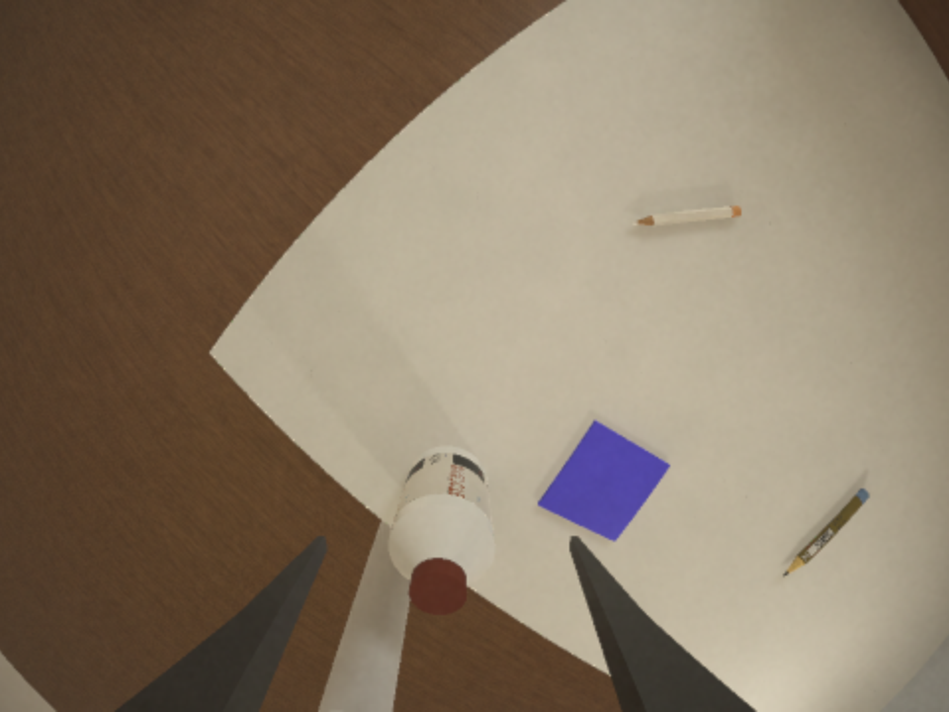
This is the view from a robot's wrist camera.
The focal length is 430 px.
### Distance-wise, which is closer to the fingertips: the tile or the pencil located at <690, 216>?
the tile

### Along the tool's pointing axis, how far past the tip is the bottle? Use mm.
approximately 69 millimetres

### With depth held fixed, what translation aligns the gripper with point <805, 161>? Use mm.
right: 325 millimetres, up: 225 millimetres

